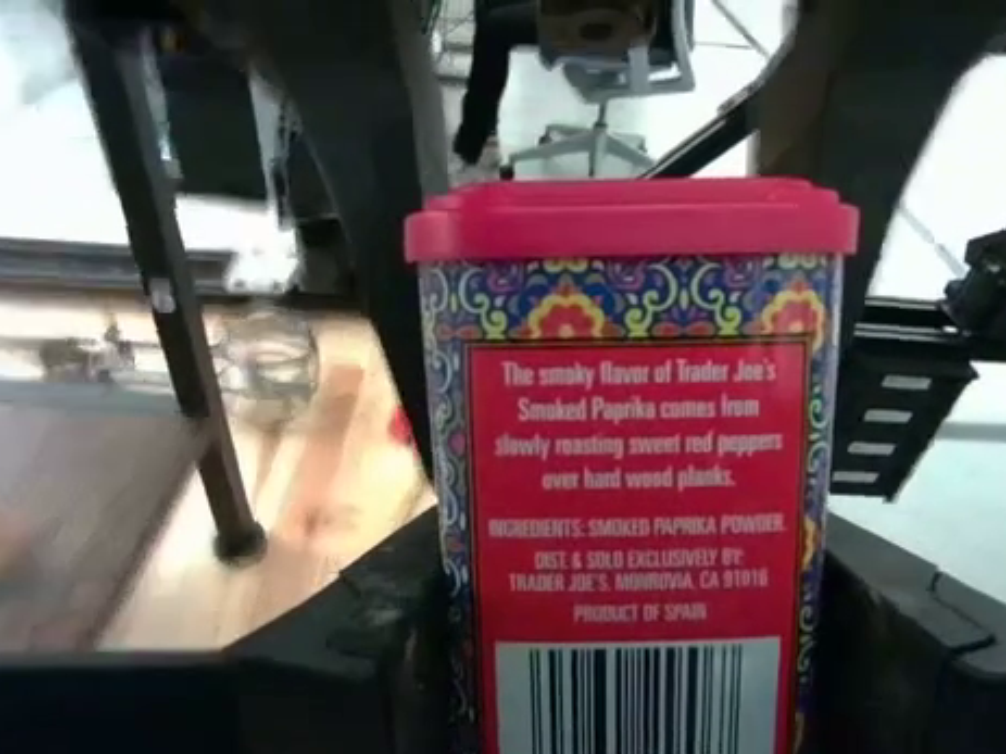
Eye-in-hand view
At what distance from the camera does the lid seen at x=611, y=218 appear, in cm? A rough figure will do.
6 cm
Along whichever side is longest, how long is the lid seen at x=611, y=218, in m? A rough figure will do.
0.04 m
